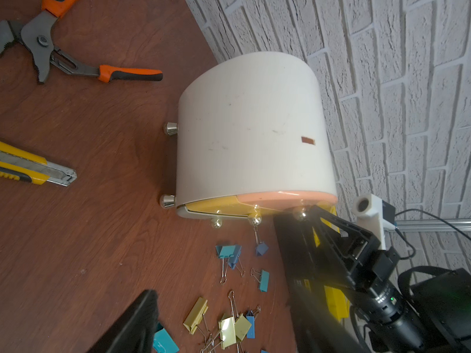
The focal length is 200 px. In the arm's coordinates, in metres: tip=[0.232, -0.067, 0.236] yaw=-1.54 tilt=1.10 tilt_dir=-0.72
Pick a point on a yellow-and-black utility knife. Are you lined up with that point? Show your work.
Yellow-and-black utility knife: pixel (23, 164)
Spot straight below the gripper: (65, 259)
Offset right in the picture ≈ -0.053 m
Offset up in the picture ≈ 0.090 m
Picture right, in the arm's axes = (cos(yaw), sin(yaw)) = (cos(-1.54), sin(-1.54)) = (0.031, -1.000)
Picture up, in the arm's axes = (-sin(yaw), cos(yaw)) = (1.000, 0.031)
Move = offset right * picture right + offset up * picture up = -0.053 * (0.031, -1.000) + 0.090 * (1.000, 0.031) = (0.088, 0.056) m
New position = tip + move = (0.232, -0.067) + (0.088, 0.056) = (0.320, -0.011) m
Distance to move = sqrt(0.088^2 + 0.056^2) = 0.104 m
Lined up (within 0.02 m)? 0.104 >= 0.02, so no
